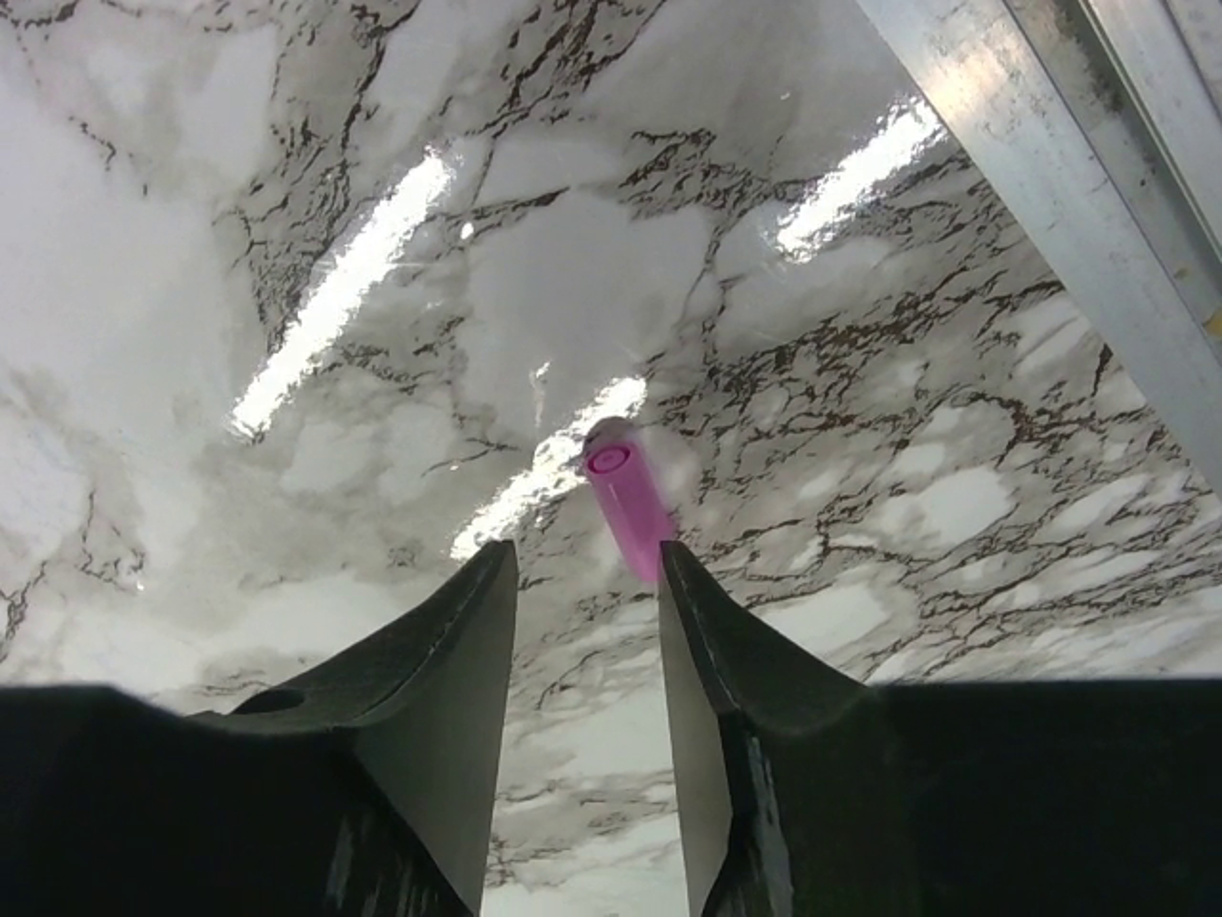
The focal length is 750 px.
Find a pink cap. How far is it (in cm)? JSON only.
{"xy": [617, 469], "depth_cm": 15.7}
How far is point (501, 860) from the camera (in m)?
0.26
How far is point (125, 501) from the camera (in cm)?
16.5
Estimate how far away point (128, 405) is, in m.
0.15
